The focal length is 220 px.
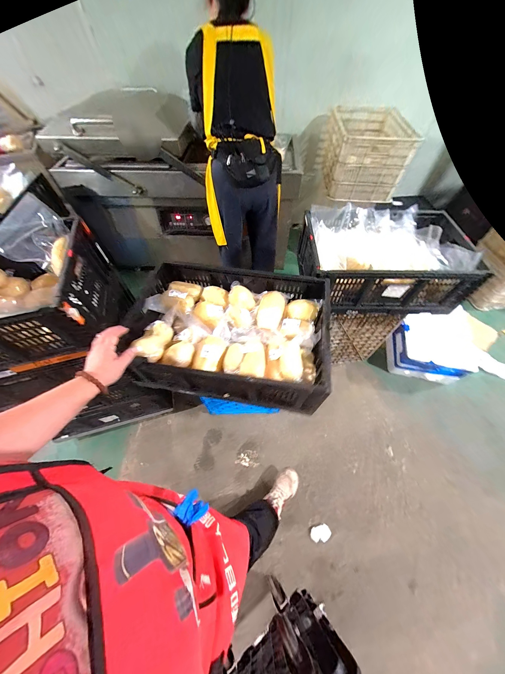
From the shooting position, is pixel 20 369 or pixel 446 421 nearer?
pixel 20 369

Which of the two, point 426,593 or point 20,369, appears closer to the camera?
point 20,369

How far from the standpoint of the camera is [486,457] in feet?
4.013

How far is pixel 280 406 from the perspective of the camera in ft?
2.307

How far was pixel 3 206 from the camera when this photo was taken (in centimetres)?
91.9

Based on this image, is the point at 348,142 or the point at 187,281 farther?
the point at 348,142

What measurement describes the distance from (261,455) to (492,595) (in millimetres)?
1037

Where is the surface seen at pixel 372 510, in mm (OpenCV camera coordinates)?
(563, 812, 1045)

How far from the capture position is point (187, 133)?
121.7cm

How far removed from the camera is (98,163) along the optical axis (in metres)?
1.173

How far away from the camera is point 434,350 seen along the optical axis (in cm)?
140.2

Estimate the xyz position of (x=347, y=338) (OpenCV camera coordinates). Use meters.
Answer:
(0.501, 0.007, 1.178)

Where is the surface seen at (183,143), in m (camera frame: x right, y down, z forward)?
(-0.345, -0.963, 1.114)

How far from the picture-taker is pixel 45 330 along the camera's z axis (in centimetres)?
56.1

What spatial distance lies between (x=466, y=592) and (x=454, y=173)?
101.43 inches

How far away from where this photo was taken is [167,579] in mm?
209

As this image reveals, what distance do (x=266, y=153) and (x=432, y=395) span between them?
162.3 cm

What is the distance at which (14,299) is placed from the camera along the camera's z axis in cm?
71.8

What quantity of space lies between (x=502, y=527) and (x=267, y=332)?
1.493 m

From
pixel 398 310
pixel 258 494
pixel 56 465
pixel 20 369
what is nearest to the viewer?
pixel 56 465

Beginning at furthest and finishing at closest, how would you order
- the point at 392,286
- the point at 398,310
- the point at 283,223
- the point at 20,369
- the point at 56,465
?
the point at 283,223, the point at 398,310, the point at 392,286, the point at 20,369, the point at 56,465

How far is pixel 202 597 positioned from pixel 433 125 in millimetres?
2654

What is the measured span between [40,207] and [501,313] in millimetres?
2586
